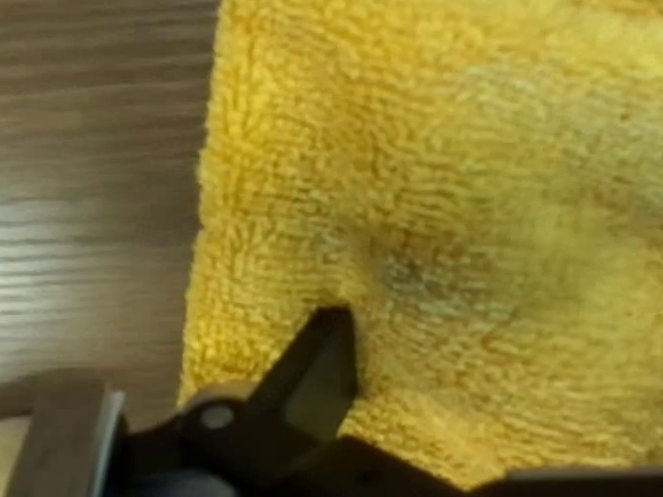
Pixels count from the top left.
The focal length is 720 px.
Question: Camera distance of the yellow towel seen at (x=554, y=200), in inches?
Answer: About 5.2 in.

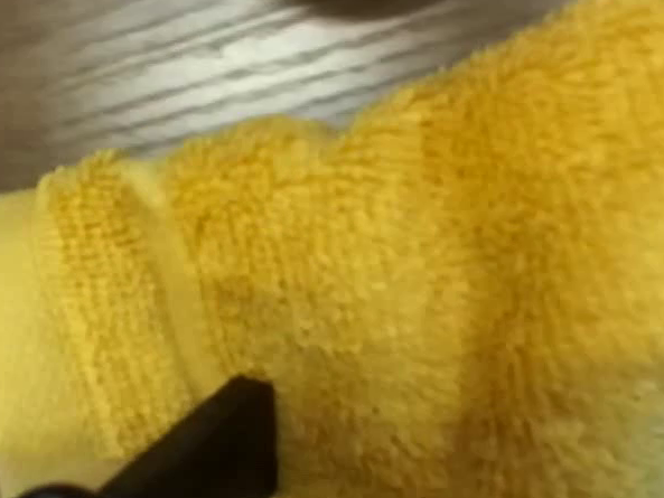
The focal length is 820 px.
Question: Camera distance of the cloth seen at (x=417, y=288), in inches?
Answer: About 4.7 in.

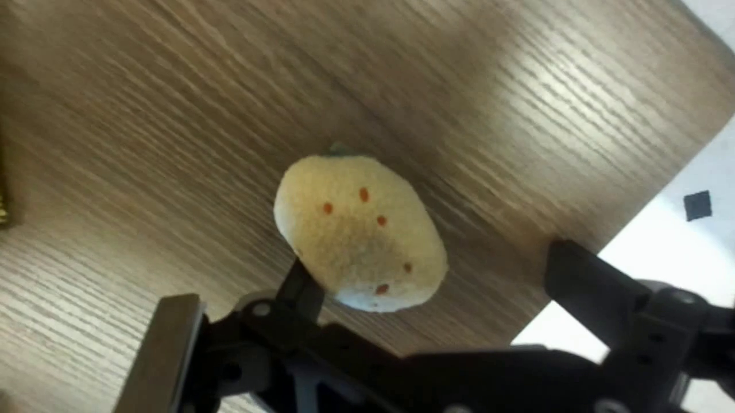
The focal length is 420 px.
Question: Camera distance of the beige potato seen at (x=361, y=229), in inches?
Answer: About 4.9 in.

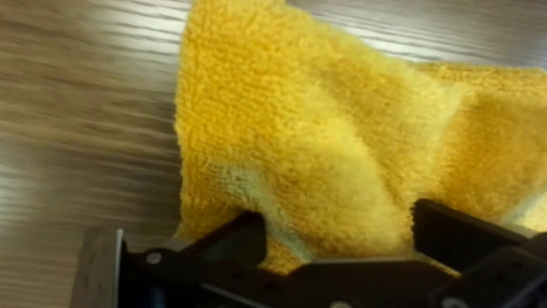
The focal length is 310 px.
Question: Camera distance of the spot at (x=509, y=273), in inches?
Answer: About 3.1 in.

